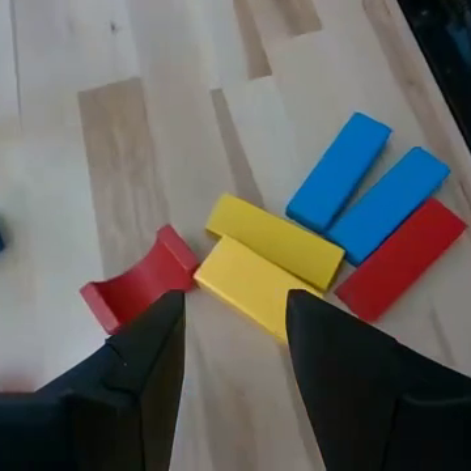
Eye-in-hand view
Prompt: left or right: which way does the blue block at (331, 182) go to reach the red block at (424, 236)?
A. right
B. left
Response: A

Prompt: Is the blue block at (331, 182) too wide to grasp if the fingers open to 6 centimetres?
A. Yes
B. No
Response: B

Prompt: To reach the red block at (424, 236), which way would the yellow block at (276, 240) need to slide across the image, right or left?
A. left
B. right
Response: B

